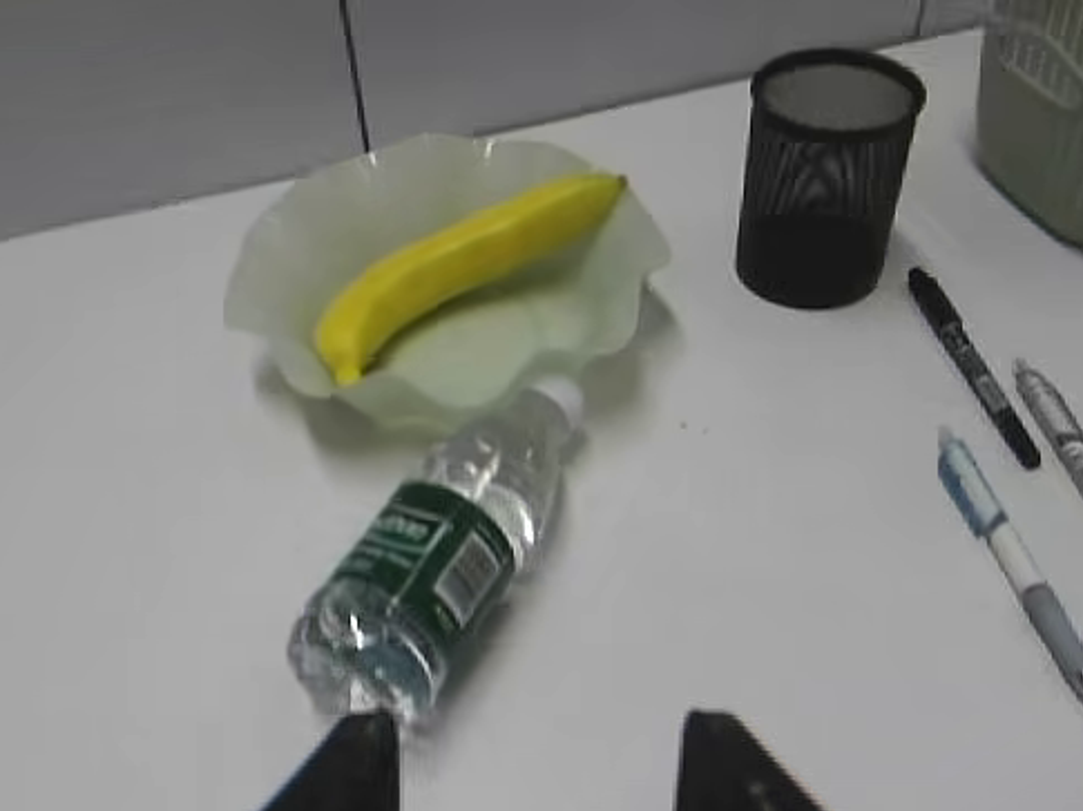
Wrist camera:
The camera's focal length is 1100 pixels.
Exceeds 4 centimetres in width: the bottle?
yes

